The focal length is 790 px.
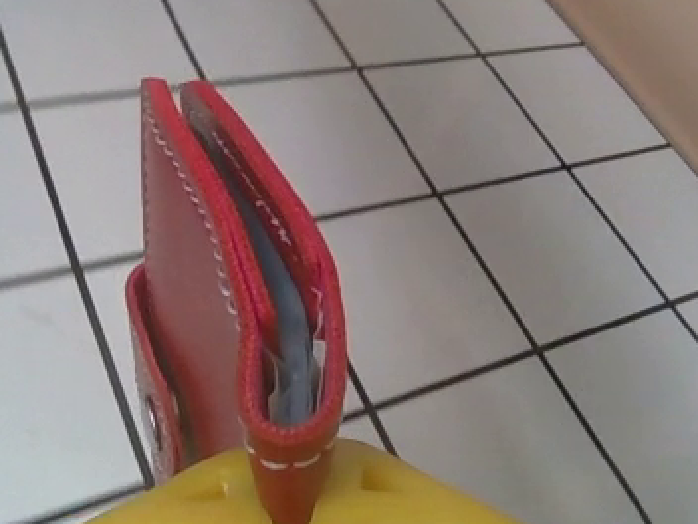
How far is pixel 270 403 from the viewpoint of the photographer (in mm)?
79

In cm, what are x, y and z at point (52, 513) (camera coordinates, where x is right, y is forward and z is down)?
(-10.6, 27.6, 8.9)

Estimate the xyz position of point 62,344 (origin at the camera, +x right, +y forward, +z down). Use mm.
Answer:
(-117, 312, 34)

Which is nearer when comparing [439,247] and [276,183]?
[276,183]

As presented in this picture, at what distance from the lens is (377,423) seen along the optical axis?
1.127ft

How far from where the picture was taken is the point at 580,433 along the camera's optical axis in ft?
1.239

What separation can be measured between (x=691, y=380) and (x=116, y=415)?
290 millimetres

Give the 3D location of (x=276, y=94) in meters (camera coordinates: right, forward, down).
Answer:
(-0.041, 0.439, -0.095)

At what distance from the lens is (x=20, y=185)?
34.7cm

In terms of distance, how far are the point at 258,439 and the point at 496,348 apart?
32.7 cm

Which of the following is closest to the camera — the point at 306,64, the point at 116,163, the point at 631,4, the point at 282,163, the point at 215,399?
the point at 215,399

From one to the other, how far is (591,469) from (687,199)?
0.219 meters

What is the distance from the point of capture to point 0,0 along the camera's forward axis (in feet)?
1.339

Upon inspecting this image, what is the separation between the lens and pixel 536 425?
1.220 feet

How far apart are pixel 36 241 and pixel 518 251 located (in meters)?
0.248

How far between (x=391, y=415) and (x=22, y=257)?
17.4 cm

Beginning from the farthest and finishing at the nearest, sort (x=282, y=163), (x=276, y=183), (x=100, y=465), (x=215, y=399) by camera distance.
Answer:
(x=282, y=163) → (x=100, y=465) → (x=215, y=399) → (x=276, y=183)

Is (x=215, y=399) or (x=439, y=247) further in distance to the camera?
(x=439, y=247)

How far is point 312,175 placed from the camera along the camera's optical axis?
413 millimetres

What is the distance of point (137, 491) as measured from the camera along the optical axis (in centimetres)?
29.2

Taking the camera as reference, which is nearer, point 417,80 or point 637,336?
point 637,336

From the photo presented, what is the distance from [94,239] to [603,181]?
0.309 meters

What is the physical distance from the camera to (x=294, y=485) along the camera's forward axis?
3.00 inches
